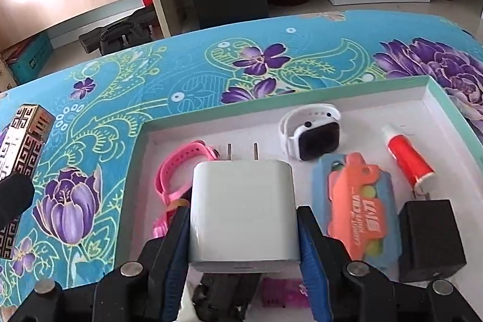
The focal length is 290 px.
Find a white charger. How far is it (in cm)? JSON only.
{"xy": [243, 201], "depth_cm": 10.8}
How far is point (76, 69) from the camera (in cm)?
41.0
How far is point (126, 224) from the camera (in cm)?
20.6
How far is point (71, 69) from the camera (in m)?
0.420
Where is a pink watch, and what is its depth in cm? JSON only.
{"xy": [195, 149], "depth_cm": 26.0}
